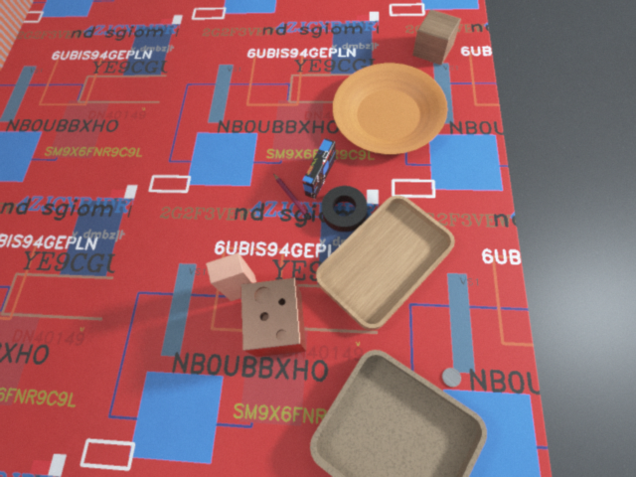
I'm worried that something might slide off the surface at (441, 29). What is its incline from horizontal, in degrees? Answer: 0 deg
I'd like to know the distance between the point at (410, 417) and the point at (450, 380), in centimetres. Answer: 6 cm
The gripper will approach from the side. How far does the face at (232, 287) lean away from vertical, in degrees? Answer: 0 deg
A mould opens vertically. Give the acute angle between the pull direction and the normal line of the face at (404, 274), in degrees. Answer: 0 deg
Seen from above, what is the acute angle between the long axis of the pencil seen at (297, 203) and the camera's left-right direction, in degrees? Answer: 54 deg
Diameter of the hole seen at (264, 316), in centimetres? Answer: 1 cm
